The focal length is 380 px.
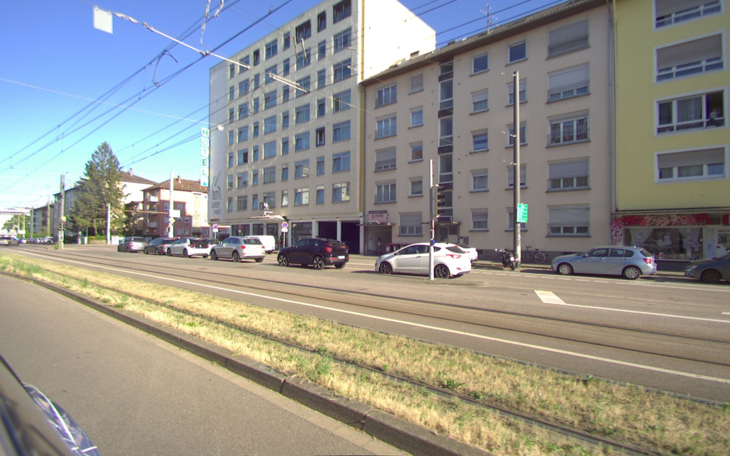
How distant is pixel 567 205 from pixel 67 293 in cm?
2425

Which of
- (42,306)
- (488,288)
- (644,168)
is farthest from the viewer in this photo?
(644,168)

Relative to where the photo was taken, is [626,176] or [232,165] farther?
[232,165]

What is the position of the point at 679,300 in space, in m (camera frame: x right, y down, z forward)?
(8.98, 2.02, 10.65)

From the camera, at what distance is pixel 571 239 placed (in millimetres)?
22821

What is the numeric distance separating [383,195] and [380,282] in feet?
63.9

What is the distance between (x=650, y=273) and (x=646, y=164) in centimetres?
710

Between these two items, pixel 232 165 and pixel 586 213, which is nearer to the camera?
pixel 586 213

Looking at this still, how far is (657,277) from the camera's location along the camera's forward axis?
17458 millimetres

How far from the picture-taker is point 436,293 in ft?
36.1

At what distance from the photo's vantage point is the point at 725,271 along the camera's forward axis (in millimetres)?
14995

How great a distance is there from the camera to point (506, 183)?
2555 centimetres

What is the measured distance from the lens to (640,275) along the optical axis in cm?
1672

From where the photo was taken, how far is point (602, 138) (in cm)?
2189

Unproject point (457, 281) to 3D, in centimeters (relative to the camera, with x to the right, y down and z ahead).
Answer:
(401, 215, 1541)

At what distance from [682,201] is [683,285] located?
6718 millimetres

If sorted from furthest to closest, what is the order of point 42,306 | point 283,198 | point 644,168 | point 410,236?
point 283,198 > point 410,236 > point 644,168 > point 42,306

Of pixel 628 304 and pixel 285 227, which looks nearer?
pixel 628 304

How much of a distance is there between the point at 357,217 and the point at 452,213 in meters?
9.25

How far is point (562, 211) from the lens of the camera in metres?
23.3

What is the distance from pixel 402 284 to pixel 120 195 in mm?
81083

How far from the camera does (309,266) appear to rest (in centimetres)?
1970

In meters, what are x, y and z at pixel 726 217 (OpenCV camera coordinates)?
(18.03, -0.46, 18.64)
